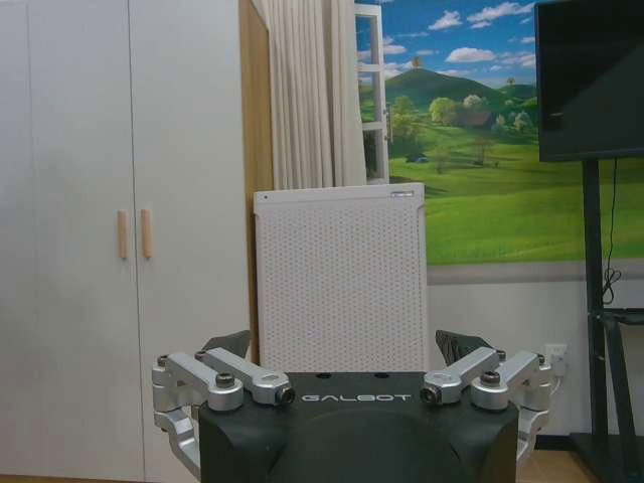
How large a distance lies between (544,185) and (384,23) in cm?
97.3

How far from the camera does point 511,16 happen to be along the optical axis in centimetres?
163.8

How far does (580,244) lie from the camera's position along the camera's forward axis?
1597 millimetres

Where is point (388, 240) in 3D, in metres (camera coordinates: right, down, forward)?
(0.208, -0.017, 1.246)

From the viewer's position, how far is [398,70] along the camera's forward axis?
5.621 ft

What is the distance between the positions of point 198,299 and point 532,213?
1.352m

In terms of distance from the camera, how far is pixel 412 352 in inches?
48.66

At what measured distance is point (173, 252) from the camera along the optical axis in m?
1.333

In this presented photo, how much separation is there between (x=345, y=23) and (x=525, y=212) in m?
1.083

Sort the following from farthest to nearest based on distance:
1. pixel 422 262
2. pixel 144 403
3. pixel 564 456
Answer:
pixel 564 456, pixel 144 403, pixel 422 262

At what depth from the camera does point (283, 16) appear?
1.649m

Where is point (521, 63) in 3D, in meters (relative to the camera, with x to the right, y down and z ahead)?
(0.828, -0.758, 1.632)

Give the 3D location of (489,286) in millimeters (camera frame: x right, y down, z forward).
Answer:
(700, 167, 1657)

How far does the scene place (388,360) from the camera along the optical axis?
1245 millimetres

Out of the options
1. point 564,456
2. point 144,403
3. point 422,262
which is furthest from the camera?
point 564,456

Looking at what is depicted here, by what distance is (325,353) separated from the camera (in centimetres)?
127.5

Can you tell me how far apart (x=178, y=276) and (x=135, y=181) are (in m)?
0.359

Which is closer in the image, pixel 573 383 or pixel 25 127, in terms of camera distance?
pixel 25 127

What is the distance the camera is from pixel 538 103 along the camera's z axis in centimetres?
139.8

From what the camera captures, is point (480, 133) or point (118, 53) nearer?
point (118, 53)

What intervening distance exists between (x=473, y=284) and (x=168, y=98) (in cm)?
137.2

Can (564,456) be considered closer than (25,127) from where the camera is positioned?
No

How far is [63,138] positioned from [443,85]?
148.9cm
